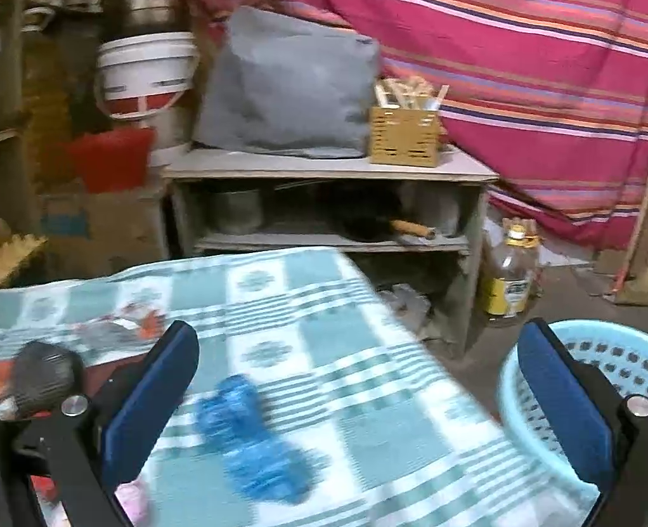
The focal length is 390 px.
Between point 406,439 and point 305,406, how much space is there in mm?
96

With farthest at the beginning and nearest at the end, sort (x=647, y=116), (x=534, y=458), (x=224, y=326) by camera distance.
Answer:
(x=647, y=116), (x=224, y=326), (x=534, y=458)

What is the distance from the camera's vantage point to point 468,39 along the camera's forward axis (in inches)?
39.16

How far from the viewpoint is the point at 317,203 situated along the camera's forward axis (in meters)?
1.14

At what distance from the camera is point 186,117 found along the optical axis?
1.03 meters

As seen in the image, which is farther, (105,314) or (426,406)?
(105,314)

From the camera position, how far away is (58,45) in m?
0.78

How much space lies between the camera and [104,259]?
0.81 meters

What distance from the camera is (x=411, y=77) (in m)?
1.04

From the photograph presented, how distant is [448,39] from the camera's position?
99.5 centimetres

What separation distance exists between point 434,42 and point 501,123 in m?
0.34

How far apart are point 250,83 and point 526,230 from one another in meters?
1.02

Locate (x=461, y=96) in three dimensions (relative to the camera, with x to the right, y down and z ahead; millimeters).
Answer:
(419, -506, 1069)

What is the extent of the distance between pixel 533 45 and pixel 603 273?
1041 mm

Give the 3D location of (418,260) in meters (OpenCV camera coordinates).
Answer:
(0.296, -0.008, 1.213)

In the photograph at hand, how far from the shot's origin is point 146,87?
898mm

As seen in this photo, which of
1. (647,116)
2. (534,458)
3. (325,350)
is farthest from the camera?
(647,116)

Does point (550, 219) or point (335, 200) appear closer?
point (335, 200)

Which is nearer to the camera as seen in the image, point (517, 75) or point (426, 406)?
point (426, 406)

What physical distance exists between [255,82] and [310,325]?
26.08 inches

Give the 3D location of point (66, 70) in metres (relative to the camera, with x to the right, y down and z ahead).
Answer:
(-0.748, -0.512, 0.834)

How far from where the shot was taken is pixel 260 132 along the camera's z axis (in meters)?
0.94

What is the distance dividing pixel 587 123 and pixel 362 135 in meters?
0.89
